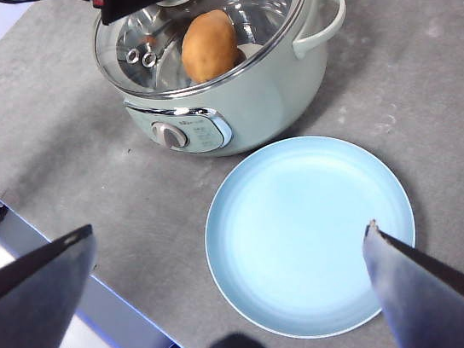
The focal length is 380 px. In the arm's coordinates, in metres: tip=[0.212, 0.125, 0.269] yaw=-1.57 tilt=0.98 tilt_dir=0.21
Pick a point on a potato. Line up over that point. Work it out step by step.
Potato: pixel (210, 45)
Spot straight below the gripper: (314, 344)
Gap right in the image: about -0.069 m
Gap up in the image: about 0.287 m
Image right, in the arm's axes = (cos(yaw), sin(yaw)) = (cos(-1.57), sin(-1.57)) = (0.001, -1.000)
Image up, in the arm's axes = (-sin(yaw), cos(yaw)) = (1.000, 0.001)
Move = gap right * image right + gap up * image up = -0.069 * (0.001, -1.000) + 0.287 * (1.000, 0.001) = (0.287, 0.069) m
New position = tip + move = (0.212, 0.125) + (0.287, 0.069) = (0.499, 0.194) m
Distance to move = sqrt(0.287^2 + 0.069^2) = 0.295 m
Lined up to begin with (within 0.02 m)? 0.295 >= 0.02, so no
